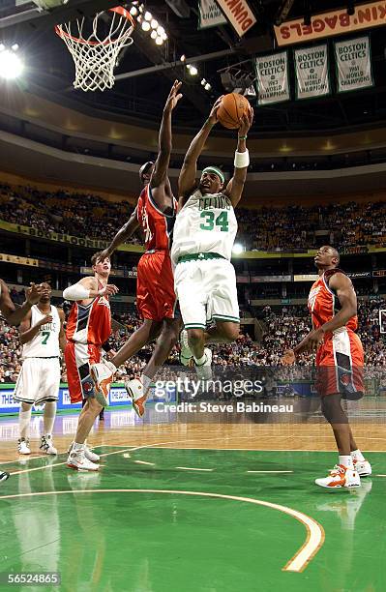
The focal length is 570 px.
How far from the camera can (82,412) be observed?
6625 millimetres

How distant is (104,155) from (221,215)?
28.4 m

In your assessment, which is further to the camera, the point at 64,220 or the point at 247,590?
the point at 64,220

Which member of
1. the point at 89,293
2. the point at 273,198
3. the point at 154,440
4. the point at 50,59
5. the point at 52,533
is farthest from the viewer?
the point at 273,198

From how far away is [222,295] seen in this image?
4.98 meters

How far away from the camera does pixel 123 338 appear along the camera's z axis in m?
28.8

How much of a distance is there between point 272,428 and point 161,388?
21.2ft

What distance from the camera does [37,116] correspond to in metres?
29.5

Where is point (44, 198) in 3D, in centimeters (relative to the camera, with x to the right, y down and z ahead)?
(-850, -555, 3275)

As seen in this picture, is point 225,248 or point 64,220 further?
point 64,220

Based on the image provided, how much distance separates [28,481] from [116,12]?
12.4 meters

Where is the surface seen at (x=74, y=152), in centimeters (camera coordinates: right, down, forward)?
(-642, -775, 3095)

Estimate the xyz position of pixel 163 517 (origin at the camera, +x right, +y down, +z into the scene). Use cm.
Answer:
(-21, 159, 412)

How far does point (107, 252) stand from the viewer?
638cm

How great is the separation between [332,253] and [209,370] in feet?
5.99

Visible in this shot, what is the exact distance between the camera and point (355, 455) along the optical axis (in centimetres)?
606

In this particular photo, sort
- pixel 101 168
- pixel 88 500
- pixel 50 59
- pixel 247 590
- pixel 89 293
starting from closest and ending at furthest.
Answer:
pixel 247 590, pixel 88 500, pixel 89 293, pixel 50 59, pixel 101 168

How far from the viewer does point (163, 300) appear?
553cm

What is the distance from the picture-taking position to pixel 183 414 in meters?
17.8

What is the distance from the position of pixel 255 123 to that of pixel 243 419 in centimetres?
2376

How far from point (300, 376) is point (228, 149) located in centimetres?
1977

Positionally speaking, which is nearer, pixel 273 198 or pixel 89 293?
pixel 89 293

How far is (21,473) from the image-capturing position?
6207 mm
